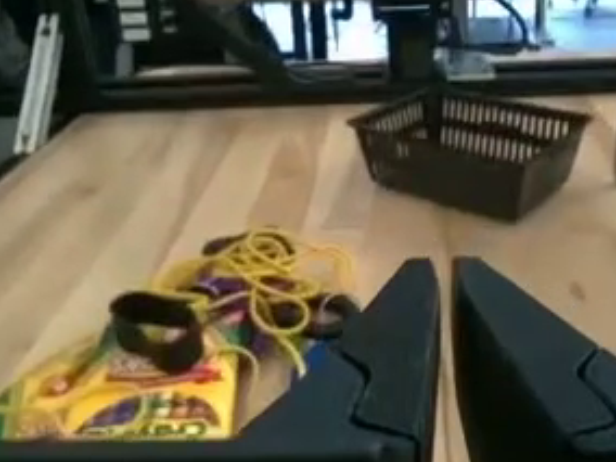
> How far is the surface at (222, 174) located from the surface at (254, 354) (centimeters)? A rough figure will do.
Approximately 27 cm.
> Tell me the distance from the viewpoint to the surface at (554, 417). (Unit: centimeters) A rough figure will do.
Estimated at 6 cm.
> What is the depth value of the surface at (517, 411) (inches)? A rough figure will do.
Estimated at 3 in.
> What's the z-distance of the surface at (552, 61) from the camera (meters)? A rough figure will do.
The camera is 0.75 m from the surface at (552, 61).
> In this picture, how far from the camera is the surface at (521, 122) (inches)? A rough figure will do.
Maybe 22 in.
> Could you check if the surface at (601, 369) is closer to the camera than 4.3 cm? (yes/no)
no
